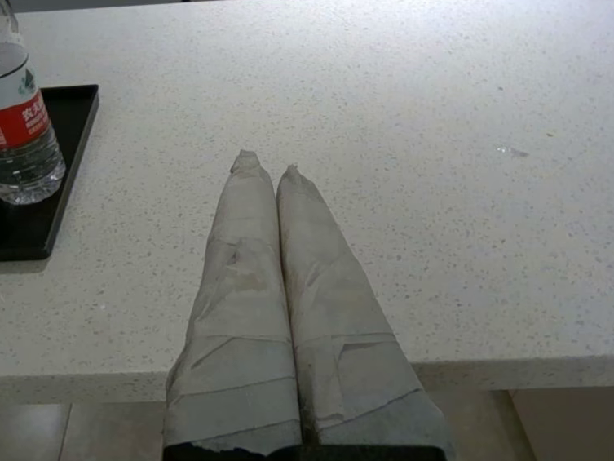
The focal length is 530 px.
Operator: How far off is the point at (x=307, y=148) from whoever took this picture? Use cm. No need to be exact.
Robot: 47 centimetres
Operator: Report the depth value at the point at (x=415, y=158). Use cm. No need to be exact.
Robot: 47 centimetres
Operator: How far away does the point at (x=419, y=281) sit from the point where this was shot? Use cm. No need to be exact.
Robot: 37 centimetres
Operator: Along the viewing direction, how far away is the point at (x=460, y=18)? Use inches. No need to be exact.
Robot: 26 inches
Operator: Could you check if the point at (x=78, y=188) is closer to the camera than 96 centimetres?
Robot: Yes
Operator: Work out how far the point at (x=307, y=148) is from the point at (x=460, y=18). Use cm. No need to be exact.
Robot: 32 centimetres
